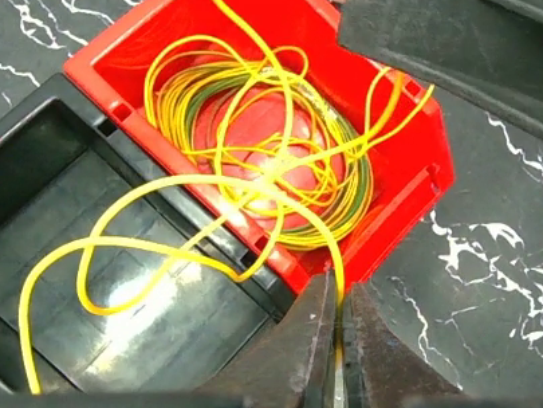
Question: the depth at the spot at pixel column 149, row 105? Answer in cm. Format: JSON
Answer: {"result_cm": 30.8}

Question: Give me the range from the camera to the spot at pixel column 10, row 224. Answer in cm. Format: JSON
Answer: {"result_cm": 33.8}

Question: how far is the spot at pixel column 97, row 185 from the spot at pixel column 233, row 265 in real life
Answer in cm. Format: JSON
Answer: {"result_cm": 11.0}

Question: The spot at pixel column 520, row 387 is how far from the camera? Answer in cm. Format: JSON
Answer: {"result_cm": 35.3}

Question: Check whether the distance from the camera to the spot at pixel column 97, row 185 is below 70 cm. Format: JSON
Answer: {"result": true}

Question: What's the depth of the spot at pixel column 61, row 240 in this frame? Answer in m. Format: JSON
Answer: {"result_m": 0.340}

